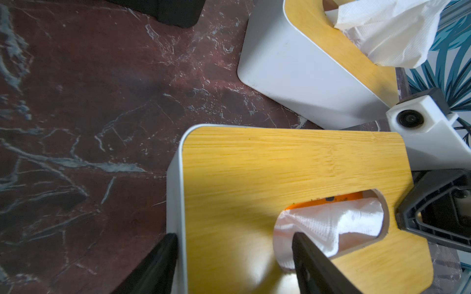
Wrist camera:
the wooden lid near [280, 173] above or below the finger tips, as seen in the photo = above
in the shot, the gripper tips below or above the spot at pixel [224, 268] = above
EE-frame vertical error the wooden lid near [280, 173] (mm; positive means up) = 29
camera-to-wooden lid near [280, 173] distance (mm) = 101
